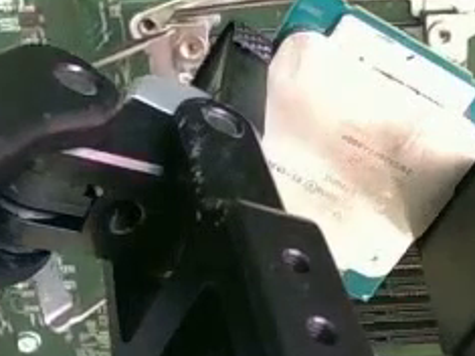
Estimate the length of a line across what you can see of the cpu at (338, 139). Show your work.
Actual span ≈ 4.1 cm
Endpoints: (267, 95), (444, 205)
Span in pixels = √((444 − 267)² + (205 − 95)²) = 208 px
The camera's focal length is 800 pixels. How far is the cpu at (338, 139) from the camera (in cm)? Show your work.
Depth = focal length × actual span / span in pixels = 800 × 4.1 / 208 = 15.8 cm
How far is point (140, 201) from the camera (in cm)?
11.1
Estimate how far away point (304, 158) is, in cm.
15.1
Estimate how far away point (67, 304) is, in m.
0.260
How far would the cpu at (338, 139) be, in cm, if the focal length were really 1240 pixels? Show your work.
Depth = focal length × actual span / span in pixels = 1240 × 4.1 / 208 = 24.4 cm
